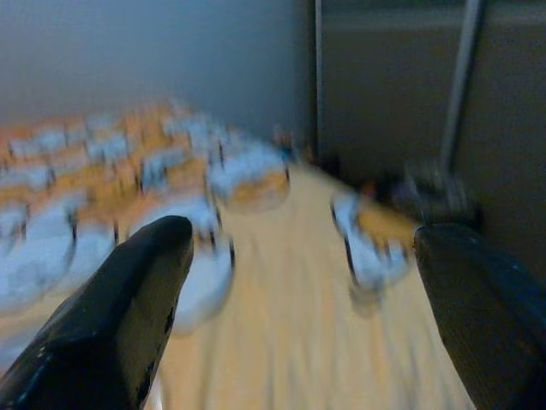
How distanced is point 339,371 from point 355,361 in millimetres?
18

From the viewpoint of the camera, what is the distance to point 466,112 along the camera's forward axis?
97.0 cm

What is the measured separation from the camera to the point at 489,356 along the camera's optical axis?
0.228 ft

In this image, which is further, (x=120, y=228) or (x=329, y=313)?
(x=120, y=228)

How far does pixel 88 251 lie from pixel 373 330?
365 millimetres

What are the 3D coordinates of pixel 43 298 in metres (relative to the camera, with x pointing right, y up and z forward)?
(-0.259, -0.106, 0.393)

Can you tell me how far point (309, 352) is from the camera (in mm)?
316

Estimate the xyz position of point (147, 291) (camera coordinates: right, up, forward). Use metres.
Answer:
(-0.025, -0.017, 0.069)

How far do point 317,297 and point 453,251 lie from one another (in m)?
0.297

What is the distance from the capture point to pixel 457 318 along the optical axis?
0.081 meters

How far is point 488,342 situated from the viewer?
6.9 cm

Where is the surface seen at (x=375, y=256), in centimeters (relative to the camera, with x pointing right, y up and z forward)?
(12.0, -6.0, 41.0)

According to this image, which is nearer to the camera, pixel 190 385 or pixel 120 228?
pixel 190 385

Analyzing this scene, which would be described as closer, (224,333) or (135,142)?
(224,333)

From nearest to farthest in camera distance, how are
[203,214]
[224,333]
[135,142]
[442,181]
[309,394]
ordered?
[309,394], [224,333], [203,214], [135,142], [442,181]

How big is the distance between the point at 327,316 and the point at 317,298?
24 mm

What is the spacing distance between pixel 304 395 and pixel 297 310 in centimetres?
8.4

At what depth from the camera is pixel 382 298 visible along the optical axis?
1.179ft

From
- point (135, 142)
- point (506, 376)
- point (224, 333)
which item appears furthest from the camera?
point (135, 142)

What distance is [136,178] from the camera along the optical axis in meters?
0.645

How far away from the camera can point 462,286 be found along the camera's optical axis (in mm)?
78

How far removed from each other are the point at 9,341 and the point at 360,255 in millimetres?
377

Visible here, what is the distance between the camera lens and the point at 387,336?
32.7 cm
